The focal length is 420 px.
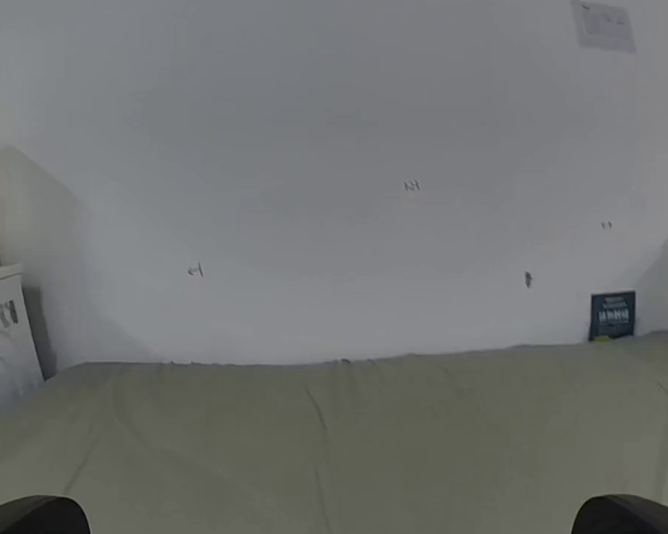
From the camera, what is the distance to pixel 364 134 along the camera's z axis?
3.762ft

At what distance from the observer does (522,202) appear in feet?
3.753

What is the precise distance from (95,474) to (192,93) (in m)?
1.038

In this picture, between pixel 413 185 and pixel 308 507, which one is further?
pixel 413 185

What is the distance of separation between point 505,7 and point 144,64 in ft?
3.641

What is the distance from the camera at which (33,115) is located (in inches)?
47.00

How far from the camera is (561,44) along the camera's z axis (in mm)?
1060

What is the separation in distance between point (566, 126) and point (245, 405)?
1164 mm

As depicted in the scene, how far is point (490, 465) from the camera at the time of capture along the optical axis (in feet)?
1.983

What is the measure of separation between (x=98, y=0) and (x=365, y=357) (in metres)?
1.493

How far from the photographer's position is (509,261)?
3.845ft

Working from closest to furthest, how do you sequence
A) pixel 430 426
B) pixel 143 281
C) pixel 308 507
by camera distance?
pixel 308 507, pixel 430 426, pixel 143 281

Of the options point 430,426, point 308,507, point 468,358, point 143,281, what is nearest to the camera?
point 308,507

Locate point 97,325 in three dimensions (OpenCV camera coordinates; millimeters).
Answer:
(-806, 189, 1291)

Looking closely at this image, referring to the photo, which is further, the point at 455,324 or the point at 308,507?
the point at 455,324

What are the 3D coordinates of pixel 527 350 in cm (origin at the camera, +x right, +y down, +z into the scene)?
(53.9, 22.7, 108.6)

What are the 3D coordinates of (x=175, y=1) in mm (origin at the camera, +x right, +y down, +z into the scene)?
(-492, -842, 1113)

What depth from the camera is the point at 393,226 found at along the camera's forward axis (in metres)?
1.179

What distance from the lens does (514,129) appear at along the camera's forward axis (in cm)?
111.4

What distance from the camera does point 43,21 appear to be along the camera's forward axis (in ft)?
3.741

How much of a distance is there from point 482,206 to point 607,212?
415 mm

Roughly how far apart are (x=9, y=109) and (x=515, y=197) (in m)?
1.752
